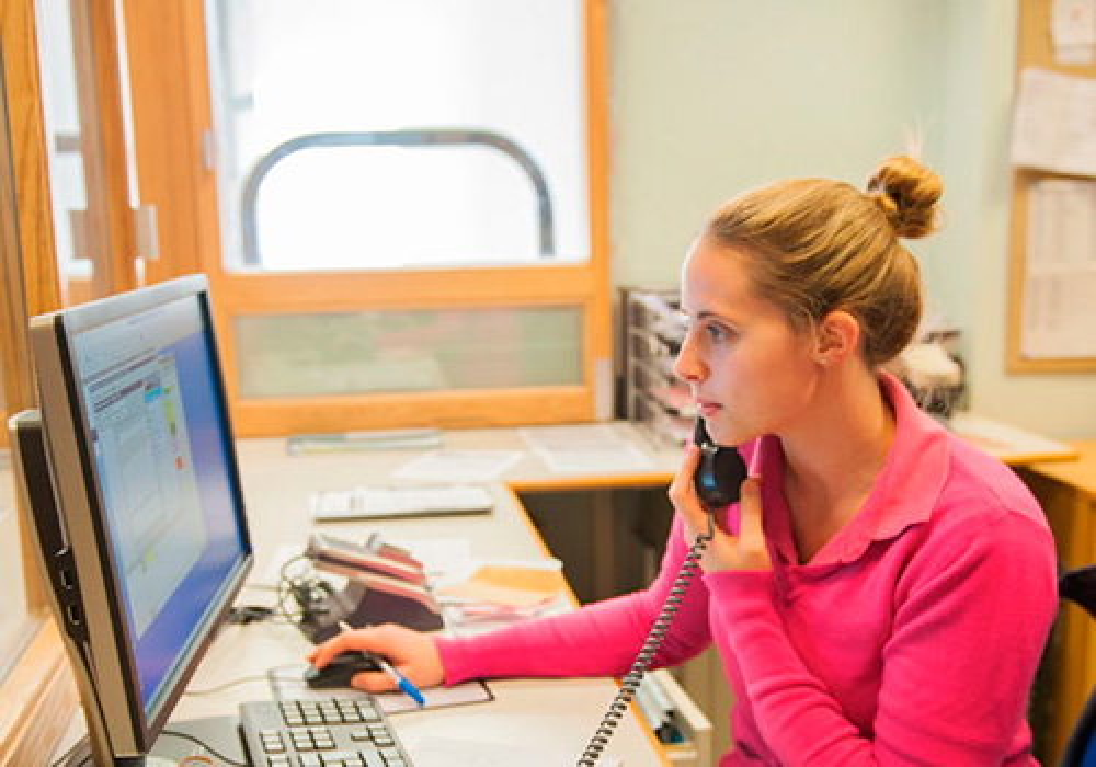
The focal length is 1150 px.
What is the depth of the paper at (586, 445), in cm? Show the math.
Endpoints: (519, 432), (652, 465)
Real span ≈ 30.7 cm
Span in the image = √((652 - 519)² + (465 - 432)²) = 137 px
Distance = focal length × real span / span in the image = 1150 × 30.7 / 137 = 257.7 cm
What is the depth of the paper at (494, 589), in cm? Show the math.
Endpoints: (441, 589), (558, 596)
Real span ≈ 16.7 cm
Span in the image = √((558 - 441)² + (596 - 589)²) = 117 px
Distance = focal length × real span / span in the image = 1150 × 16.7 / 117 = 164.1 cm
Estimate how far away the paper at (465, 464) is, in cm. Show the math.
Endpoints: (396, 468), (513, 468)
Real span ≈ 24.6 cm
Span in the image = 513 - 396 = 117 px
Distance = focal length × real span / span in the image = 1150 × 24.6 / 117 = 241.8 cm
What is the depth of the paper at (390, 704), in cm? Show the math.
Endpoints: (267, 678), (492, 701)
Real span ≈ 25.3 cm
Span in the image = √((492 - 267)² + (701 - 678)²) = 226 px
Distance = focal length × real span / span in the image = 1150 × 25.3 / 226 = 128.7 cm
